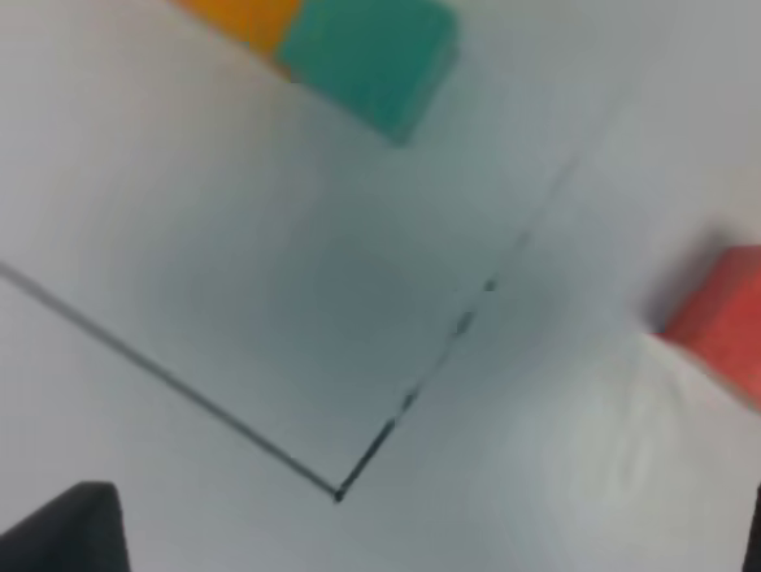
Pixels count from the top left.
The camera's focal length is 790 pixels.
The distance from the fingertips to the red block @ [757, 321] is 148 millimetres.
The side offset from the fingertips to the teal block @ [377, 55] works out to 16 millimetres left.
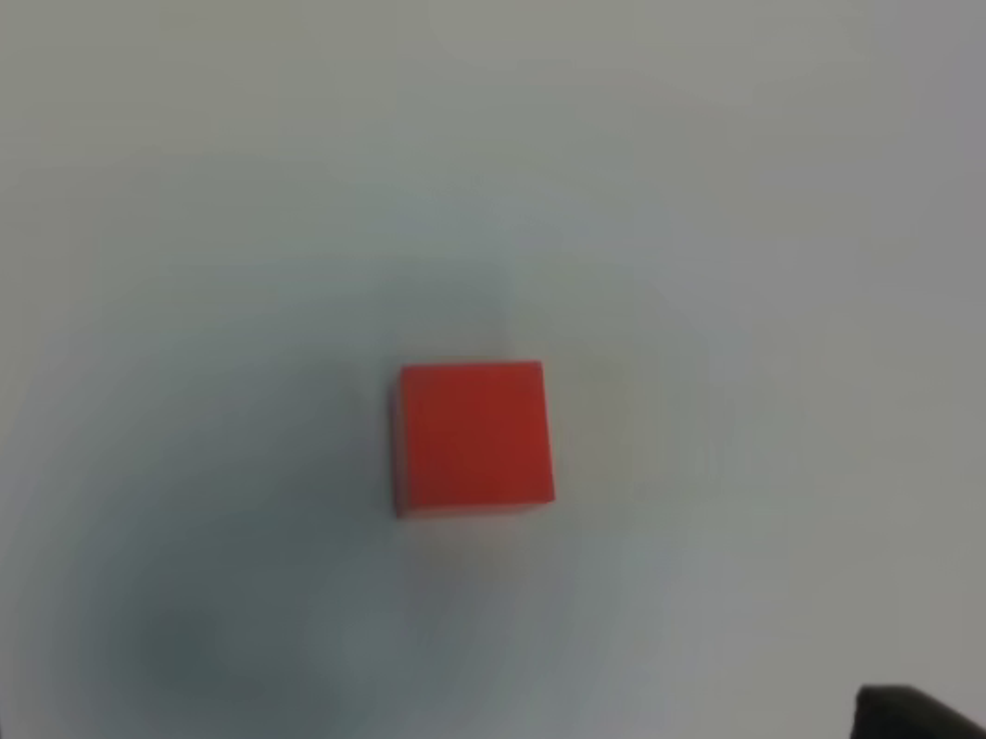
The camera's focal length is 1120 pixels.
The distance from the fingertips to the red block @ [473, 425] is 184 millimetres.
